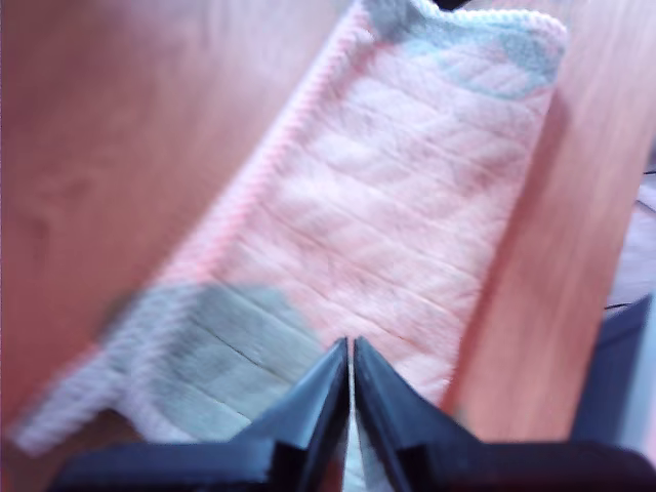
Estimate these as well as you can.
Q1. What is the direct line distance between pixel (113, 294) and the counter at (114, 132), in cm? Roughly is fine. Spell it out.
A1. Nine centimetres.

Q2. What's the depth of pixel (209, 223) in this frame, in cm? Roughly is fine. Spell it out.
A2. Twenty-four centimetres.

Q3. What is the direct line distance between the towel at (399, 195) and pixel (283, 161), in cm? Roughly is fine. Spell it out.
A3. Six centimetres.

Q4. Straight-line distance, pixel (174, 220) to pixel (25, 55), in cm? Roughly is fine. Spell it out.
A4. Fifteen centimetres.

